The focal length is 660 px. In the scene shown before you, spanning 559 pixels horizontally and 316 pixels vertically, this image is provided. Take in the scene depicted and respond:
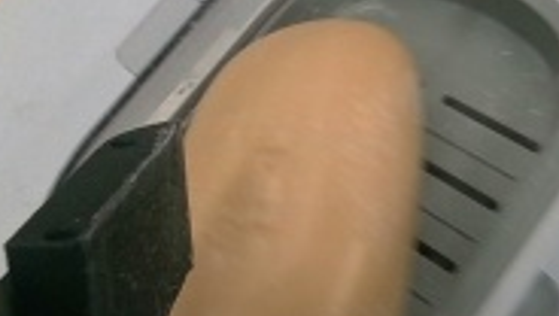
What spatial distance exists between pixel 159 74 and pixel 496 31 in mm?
83

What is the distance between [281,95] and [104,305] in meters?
0.074

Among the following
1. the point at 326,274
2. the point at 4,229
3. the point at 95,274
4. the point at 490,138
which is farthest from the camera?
the point at 4,229

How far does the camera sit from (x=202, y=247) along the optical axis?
132 millimetres

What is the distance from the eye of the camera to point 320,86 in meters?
0.141

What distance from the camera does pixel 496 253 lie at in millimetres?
133

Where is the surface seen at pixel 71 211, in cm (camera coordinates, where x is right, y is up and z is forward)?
(-2.4, -0.6, 8.0)

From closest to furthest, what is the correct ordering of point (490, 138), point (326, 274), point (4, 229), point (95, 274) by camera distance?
point (95, 274) < point (326, 274) < point (490, 138) < point (4, 229)

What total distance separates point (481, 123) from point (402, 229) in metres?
0.036

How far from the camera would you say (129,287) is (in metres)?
0.083

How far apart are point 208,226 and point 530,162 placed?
0.235 feet

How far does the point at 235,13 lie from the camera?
6.43 inches

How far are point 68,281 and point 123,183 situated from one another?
0.016 metres

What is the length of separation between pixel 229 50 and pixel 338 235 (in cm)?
5.8

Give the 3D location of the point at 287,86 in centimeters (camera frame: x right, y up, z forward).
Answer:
(0.2, 1.5, 14.2)

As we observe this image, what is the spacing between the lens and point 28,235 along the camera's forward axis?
7.5 cm

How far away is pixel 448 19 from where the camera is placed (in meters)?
0.163

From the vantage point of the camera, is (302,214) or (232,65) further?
(232,65)

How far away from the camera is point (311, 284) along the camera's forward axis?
0.407 feet

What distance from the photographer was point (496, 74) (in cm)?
15.4

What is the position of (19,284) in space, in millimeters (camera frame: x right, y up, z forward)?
(-28, -14, 74)

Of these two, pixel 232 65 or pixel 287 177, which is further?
pixel 232 65

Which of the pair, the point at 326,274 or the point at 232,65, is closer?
the point at 326,274
